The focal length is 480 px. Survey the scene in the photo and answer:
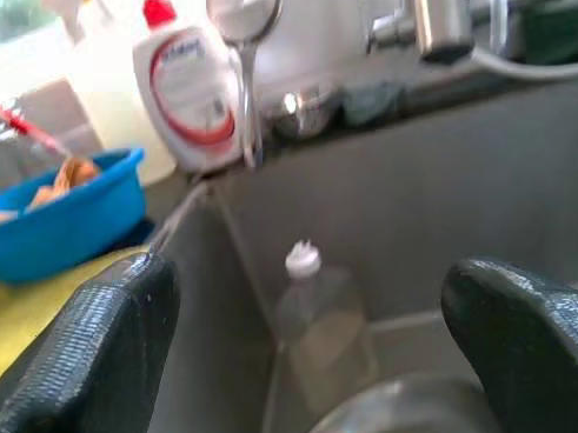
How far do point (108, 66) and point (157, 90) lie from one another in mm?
59

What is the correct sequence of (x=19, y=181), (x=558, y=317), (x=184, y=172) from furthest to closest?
(x=19, y=181) → (x=184, y=172) → (x=558, y=317)

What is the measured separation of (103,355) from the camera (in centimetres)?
6.1

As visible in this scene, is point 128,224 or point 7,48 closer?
point 128,224

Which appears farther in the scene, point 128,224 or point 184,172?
point 184,172

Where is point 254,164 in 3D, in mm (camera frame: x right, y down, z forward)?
(-33, -51, 457)

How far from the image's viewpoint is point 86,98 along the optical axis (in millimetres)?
472

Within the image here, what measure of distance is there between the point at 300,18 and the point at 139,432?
0.438 metres

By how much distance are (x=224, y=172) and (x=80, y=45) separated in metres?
0.190

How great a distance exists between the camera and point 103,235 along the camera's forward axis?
35.0 centimetres

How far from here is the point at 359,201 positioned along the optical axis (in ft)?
1.507

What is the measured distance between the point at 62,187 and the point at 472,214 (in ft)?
1.247

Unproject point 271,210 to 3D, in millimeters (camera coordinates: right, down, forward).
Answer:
(-18, -6, 473)

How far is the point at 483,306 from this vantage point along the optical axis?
8.4 cm

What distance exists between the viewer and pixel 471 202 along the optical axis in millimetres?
450

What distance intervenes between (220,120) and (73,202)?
17.1 centimetres

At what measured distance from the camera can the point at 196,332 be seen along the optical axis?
0.360 metres

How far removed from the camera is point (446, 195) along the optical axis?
0.449 meters

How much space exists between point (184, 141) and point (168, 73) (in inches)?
2.51

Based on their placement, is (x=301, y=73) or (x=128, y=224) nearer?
(x=128, y=224)

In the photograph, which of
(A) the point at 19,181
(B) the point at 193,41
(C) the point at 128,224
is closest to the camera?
(C) the point at 128,224

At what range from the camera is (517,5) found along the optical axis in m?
0.391

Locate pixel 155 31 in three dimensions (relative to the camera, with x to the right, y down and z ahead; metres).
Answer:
(-0.121, -0.168, 0.431)
